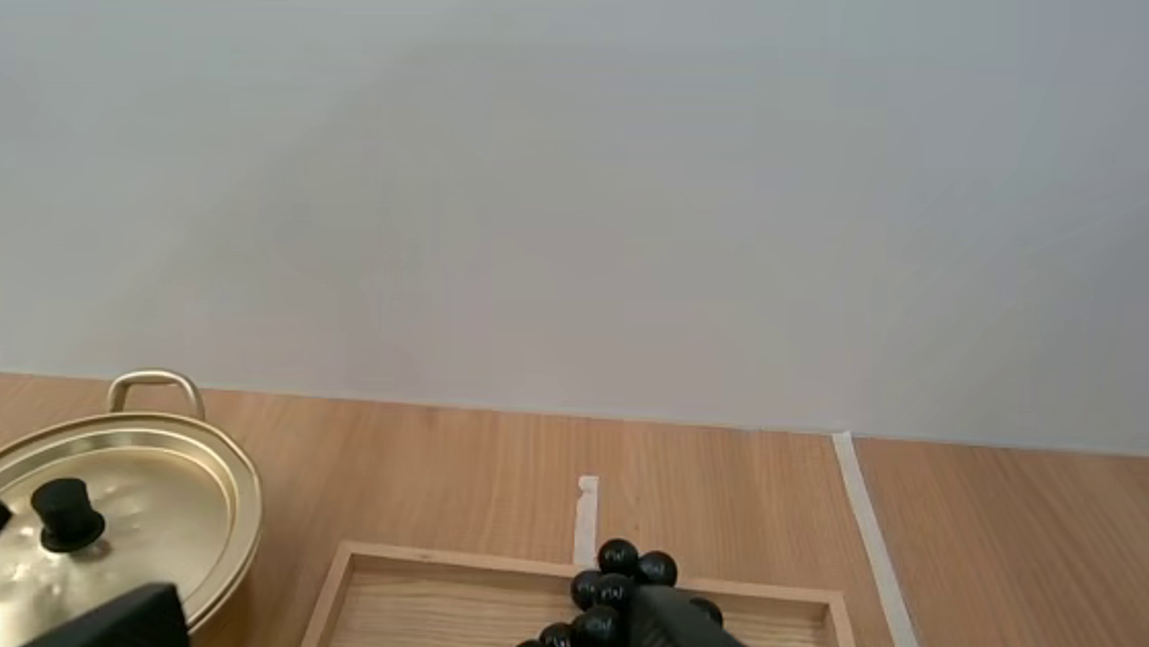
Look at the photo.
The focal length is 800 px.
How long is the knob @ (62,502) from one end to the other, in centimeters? It's 3.3cm long.
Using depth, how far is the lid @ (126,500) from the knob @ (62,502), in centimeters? 3.6cm
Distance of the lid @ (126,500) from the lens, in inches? It's roughly 14.9in from the lens.
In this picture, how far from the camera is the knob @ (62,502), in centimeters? The camera is 34.4cm from the knob @ (62,502).
